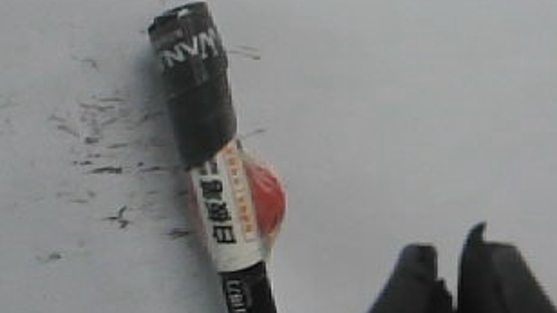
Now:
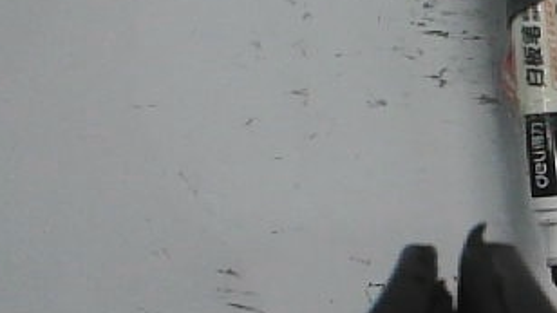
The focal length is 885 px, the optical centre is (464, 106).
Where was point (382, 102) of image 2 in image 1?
[55, 255]
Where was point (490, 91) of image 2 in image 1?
[182, 223]
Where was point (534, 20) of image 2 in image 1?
[213, 174]
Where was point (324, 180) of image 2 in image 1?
out of view
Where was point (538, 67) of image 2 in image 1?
[225, 224]
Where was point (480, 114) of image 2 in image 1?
[174, 249]
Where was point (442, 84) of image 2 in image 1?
[123, 224]
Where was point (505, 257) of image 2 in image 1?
on the gripper
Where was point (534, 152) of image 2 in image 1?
[234, 310]
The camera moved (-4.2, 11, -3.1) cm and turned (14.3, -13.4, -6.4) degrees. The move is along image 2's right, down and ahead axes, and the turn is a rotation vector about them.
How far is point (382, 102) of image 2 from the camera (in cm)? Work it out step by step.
Same point in image 1: (55, 255)
Lens distortion: small
Without the rotation = (55, 255) rotated by (-14.3, 13.4, 6.4) degrees = (242, 439)
Disparity in y = 439 - 102 = 337 px
Pixels from centre = 439 - 106 = 333 px
Depth = (focal length * move down - pixels from centre * move ahead) / disparity = (885 * 11 - 333 * (-3.1)) / 337 = (9735 - (-1032.3)) / 337 = 10767.3 / 337 = 32.0 cm
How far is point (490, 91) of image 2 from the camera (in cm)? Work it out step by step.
Same point in image 1: (182, 223)
Lens distortion: small
Without the rotation = (182, 223) rotated by (-14.3, 13.4, 6.4) degrees = (364, 427)
Disparity in y = 427 - 91 = 336 px
Pixels from centre = 427 - 106 = 321 px
Depth = (focal length * move down - pixels from centre * move ahead) / disparity = (885 * 11 - 321 * (-3.1)) / 336 = (9735 - (-995.1)) / 336 = 10730.1 / 336 = 31.9 cm
